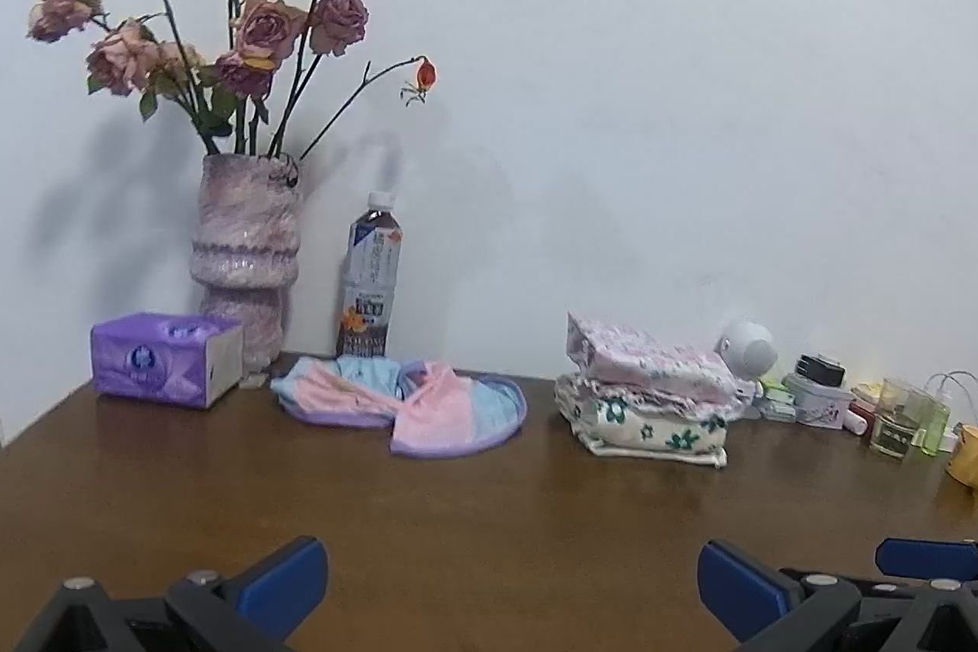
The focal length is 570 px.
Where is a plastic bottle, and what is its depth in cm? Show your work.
Position in the image: (370, 287)
Opposite edges: (342, 271), (396, 279)
Apparent span = √((396 − 342)² + (279 − 271)²) = 55 px
Physical span ≈ 6.4 cm
Distance from the camera = focal length × physical span / apparent span = 570 × 6.4 / 55 = 66.3 cm
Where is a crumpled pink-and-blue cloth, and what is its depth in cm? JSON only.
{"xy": [411, 402], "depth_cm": 52.4}
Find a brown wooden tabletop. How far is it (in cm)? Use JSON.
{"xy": [515, 514], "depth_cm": 41.6}
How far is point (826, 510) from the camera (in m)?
0.51
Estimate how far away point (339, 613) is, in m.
0.28
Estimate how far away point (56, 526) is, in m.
0.27
